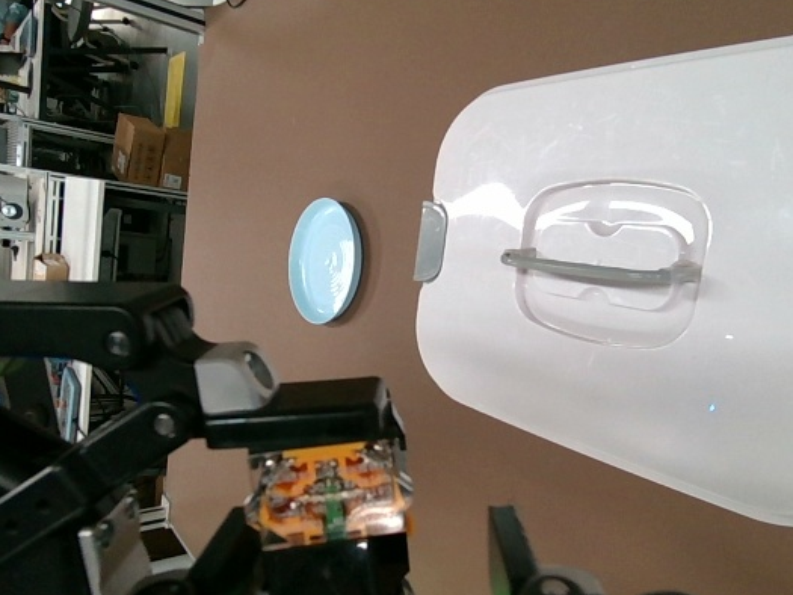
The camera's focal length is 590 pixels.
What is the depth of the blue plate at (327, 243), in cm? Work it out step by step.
Real size ≈ 18.3 cm
Edges: (325, 198), (325, 322)
Apparent size = 322 - 198 = 124 px
Distance = focal length · real size / apparent size = 590 · 18.3 / 124 = 87.1 cm
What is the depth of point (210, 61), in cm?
128.7
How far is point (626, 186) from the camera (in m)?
0.345
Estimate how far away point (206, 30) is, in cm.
130.7
